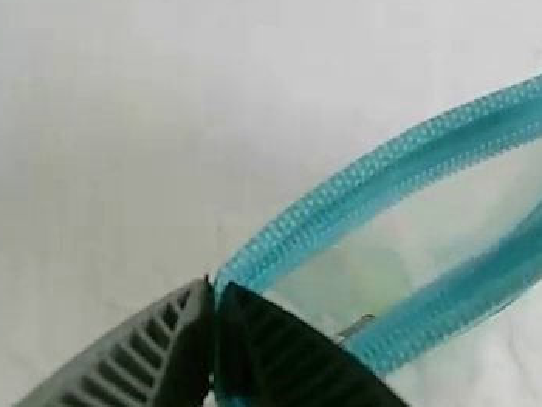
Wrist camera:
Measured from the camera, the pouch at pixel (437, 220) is 0.341 m away.
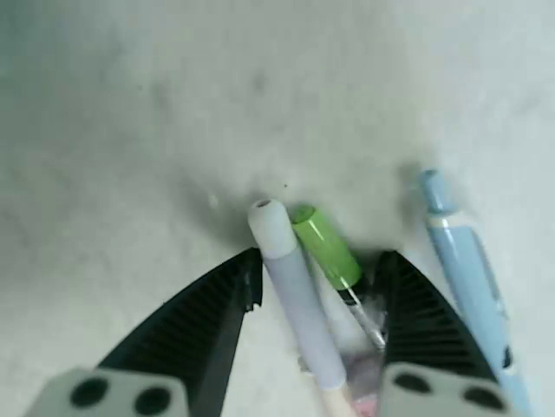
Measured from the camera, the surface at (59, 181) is 0.124 m away.
